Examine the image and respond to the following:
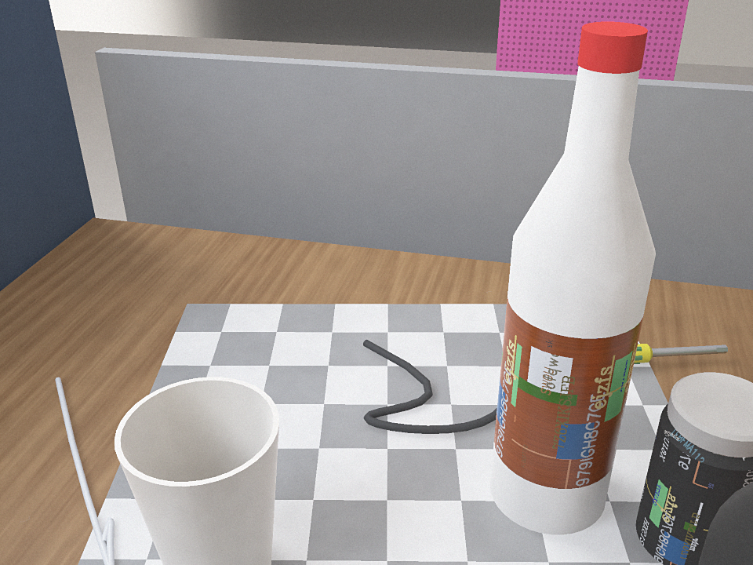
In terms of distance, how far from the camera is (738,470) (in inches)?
16.01

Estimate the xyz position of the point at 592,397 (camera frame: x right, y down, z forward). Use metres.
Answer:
(0.120, 0.064, 0.430)

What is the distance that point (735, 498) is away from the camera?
19.6 cm

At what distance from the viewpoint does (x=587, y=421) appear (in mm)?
439

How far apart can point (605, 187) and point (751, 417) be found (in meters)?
0.149

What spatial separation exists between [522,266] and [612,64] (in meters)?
0.112

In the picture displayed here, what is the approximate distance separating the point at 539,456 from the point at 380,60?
4341 mm

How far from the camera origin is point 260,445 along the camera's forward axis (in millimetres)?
447

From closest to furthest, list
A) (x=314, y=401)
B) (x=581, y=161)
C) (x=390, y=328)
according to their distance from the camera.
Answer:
(x=581, y=161) → (x=314, y=401) → (x=390, y=328)

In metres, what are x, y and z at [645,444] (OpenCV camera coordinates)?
(0.193, 0.116, 0.556)

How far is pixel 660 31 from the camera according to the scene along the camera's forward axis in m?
1.692

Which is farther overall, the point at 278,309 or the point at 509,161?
the point at 509,161

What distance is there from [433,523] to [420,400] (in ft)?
0.377

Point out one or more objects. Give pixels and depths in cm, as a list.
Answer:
- bottle (575, 304): 40.0 cm

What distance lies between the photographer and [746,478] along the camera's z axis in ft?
1.344

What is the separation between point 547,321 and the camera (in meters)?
0.412

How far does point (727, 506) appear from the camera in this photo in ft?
0.644

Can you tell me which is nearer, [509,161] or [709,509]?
[709,509]
